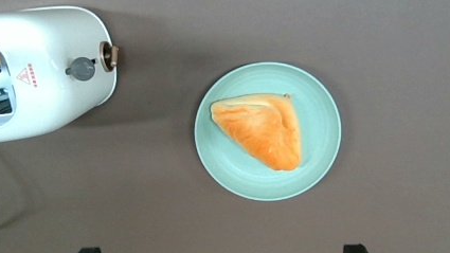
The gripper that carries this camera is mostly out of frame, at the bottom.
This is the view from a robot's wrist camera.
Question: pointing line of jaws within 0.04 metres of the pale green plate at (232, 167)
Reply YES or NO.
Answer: NO.

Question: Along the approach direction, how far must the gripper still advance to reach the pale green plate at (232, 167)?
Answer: 420 millimetres.

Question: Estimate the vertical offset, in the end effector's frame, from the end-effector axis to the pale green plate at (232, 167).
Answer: 94 millimetres down.

